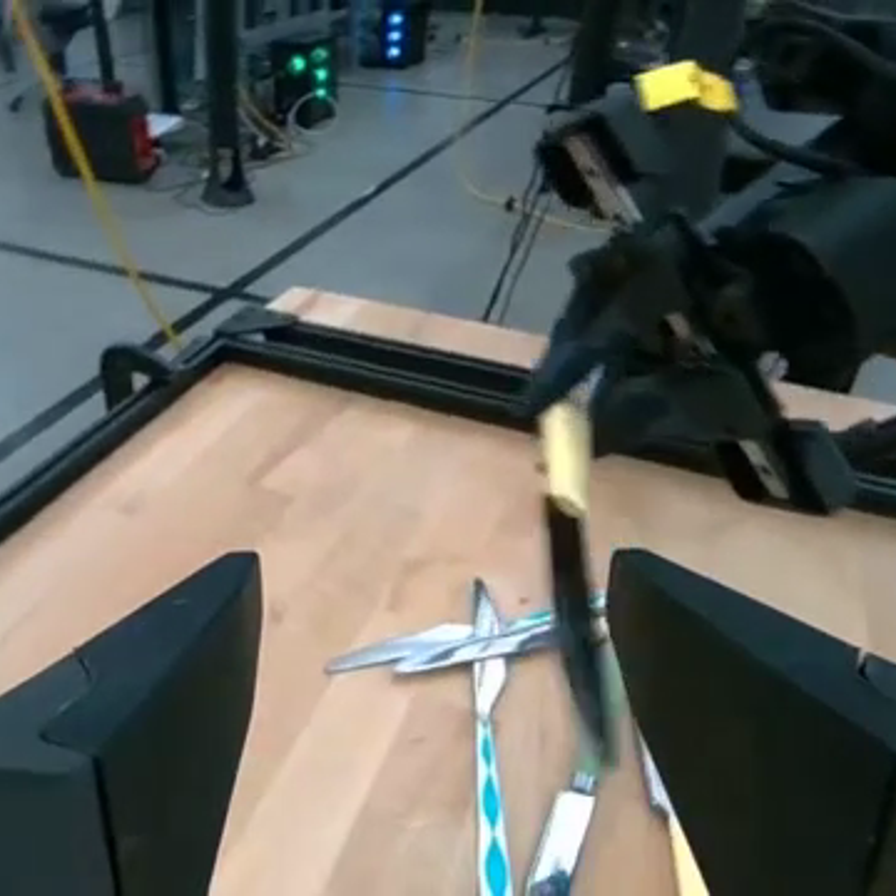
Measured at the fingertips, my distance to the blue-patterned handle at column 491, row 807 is 32 cm.
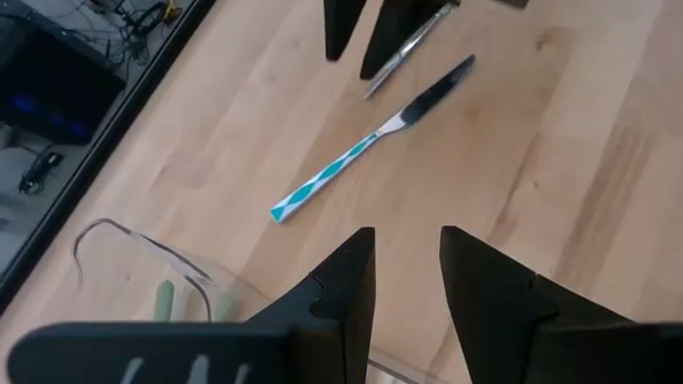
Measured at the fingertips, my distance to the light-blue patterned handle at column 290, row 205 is 25 cm.
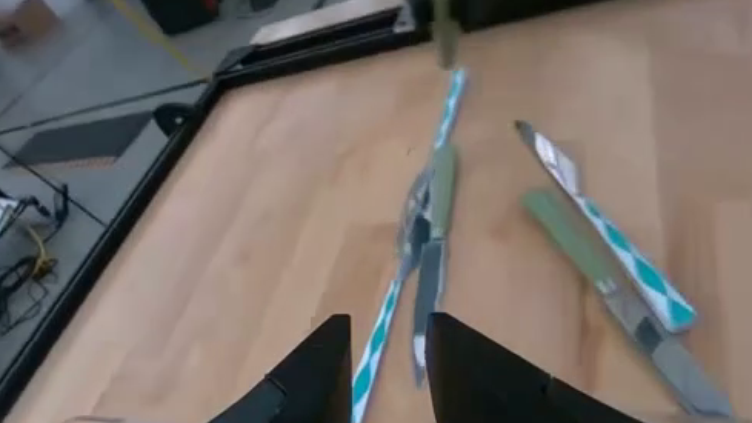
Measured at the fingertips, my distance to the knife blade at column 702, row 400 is 23 cm.
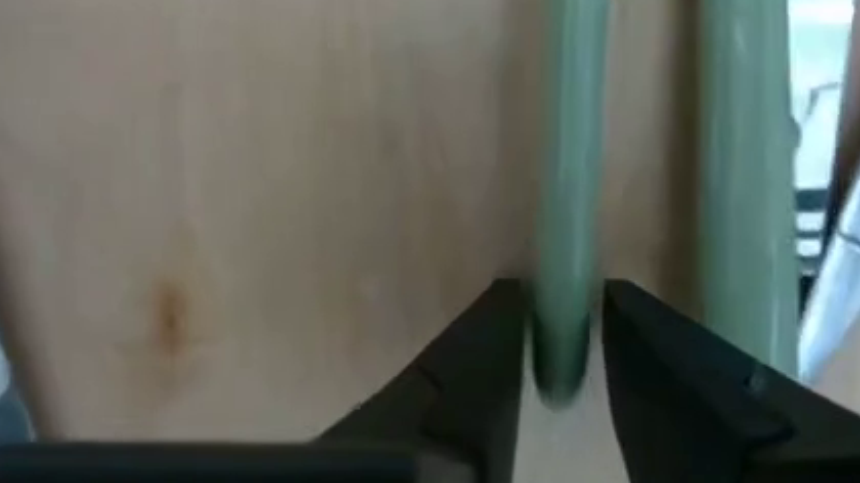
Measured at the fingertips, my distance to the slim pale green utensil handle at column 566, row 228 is 2 cm.
